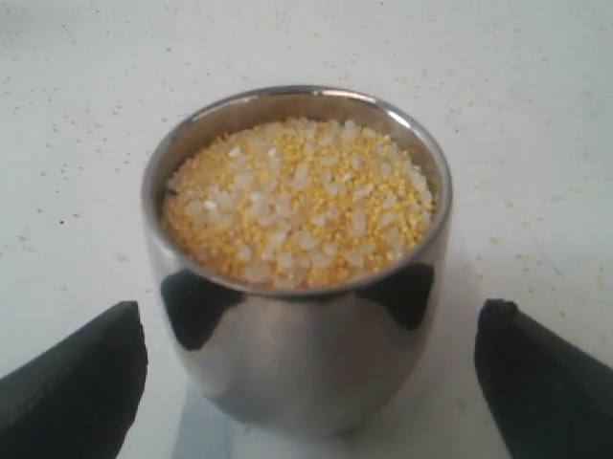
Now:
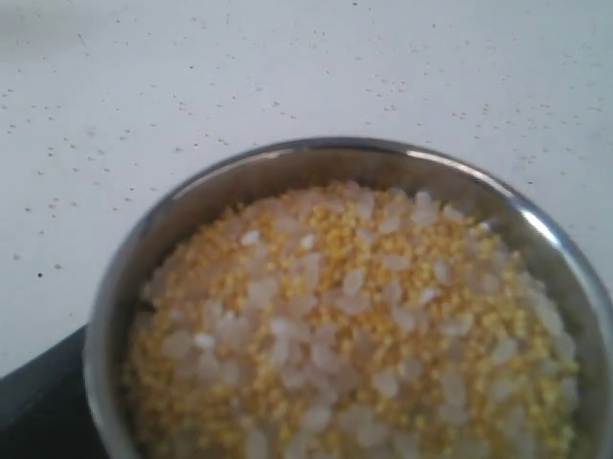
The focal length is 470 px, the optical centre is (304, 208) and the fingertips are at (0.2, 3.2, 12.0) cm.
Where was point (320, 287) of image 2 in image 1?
[280, 176]
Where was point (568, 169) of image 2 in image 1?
[487, 118]
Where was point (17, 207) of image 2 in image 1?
[32, 173]
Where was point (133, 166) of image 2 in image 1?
[128, 135]
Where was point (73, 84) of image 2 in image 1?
[65, 69]
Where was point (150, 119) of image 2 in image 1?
[137, 94]
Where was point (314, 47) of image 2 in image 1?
[277, 26]
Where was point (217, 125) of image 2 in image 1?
[196, 98]
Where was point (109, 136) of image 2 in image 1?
[104, 111]
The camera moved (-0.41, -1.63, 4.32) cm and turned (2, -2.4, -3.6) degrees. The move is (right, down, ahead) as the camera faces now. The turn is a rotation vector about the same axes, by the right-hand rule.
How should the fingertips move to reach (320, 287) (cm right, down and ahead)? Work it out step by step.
Match in image 1: (280, 176)
Lens distortion: small
With the camera's turn undone = (280, 176) rotated by (-2, 2.4, 3.6) degrees = (301, 192)
Disparity in y = 192 − 287 = -95 px
Pixels from centre = 192 − 208 = -16 px
Depth = (focal length × move down − pixels from centre × move ahead) / disparity = (470 × (-1.63) − (-16) × 4.32) / (-95) = (-766.1 − (-69.12)) / (-95) = -696.98 / (-95) = 7.3 cm
Right of the camera = (x − centre x) × depth / focal length = (320 − 304) × 7.3 / 470 = 0.2 cm
Down from the camera = (y − centre y) × depth / focal length = (287 − 208) × 7.3 / 470 = 1.2 cm
From the fingertips = (right, down, depth) − fingertips = (0.2, 1.2, 7.3) − (0.2, 3.2, 12.0) = (0.0, -2.0, -4.7) cm
Between the fingers? no
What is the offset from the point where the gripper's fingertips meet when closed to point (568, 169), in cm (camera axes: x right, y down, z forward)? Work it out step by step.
Match in image 1: (487, 118)
Lens distortion: small
With the camera's turn undone = (487, 118) rotated by (-2, 2.4, 3.6) degrees = (514, 146)
Disparity in x = 514 − 568 = -54 px
Pixels from centre = 514 − 304 = 210 px
Depth = (focal length × move right − pixels from centre × move ahead) / disparity = (470 × (-0.41) − 210 × 4.32) / (-54) = (-192.7 − 907.2) / (-54) = -1099.9 / (-54) = 20.4 cm
Right of the camera ≈ 11.3 cm
Down from the camera ≈ -1.7 cm
From the fingertips = (right, down, depth) − fingertips = (11.3, -1.7, 20.4) − (0.2, 3.2, 12.0) = (11.1, -4.9, 8.4) cm
Between the fingers? no
